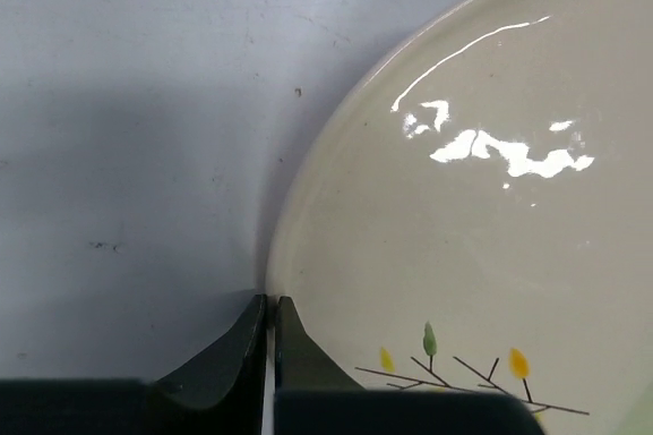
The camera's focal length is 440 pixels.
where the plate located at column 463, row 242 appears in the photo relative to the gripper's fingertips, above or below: above
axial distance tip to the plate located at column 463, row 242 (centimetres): 2.4
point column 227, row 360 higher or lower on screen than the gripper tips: lower
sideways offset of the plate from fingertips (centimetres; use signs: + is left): -6.9
